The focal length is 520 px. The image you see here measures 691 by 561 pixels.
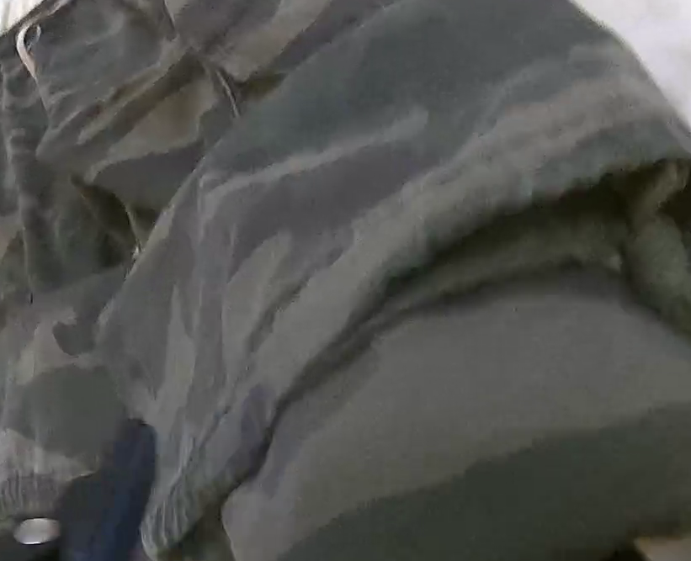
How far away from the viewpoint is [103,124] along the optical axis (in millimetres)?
254

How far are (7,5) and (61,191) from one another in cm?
49.0

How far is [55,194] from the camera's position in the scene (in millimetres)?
327

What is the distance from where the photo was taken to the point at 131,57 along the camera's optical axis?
1.089ft

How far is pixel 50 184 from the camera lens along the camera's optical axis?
33.7 cm

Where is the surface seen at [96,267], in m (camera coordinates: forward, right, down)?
(0.300, -0.156, -0.009)

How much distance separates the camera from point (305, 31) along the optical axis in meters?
0.200

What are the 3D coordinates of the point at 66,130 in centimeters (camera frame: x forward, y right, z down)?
(26.4, -16.1, -9.1)

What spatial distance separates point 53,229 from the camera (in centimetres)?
32.2

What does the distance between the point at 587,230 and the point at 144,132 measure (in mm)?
224

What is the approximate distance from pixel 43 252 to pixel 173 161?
0.156 m

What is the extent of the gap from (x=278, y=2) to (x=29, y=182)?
26.1 cm

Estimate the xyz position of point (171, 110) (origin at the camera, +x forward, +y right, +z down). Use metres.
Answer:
(0.244, -0.086, -0.088)

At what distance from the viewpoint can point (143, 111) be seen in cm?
24.7

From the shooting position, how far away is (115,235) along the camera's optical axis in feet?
0.989

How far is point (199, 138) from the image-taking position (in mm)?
240
